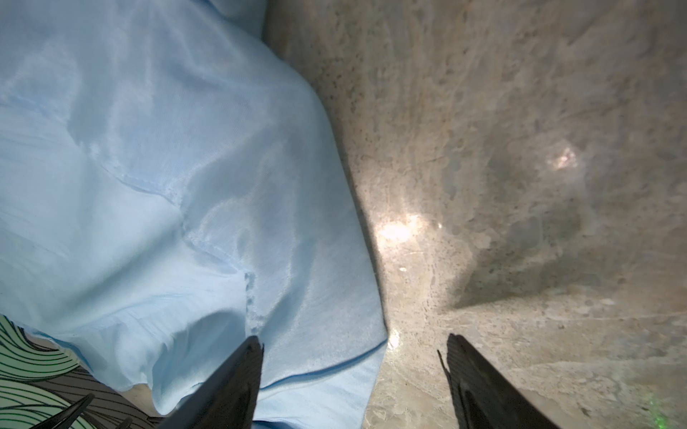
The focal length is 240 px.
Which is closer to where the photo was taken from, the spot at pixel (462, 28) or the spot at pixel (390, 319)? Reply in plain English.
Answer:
The nearer to the camera, of the spot at pixel (462, 28) and the spot at pixel (390, 319), is the spot at pixel (462, 28).
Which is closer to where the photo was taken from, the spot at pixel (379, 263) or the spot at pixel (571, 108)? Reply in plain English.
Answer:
The nearer to the camera, of the spot at pixel (379, 263) and the spot at pixel (571, 108), is the spot at pixel (571, 108).
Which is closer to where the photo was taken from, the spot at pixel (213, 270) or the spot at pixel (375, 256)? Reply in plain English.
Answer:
The nearer to the camera, of the spot at pixel (213, 270) and the spot at pixel (375, 256), is the spot at pixel (375, 256).
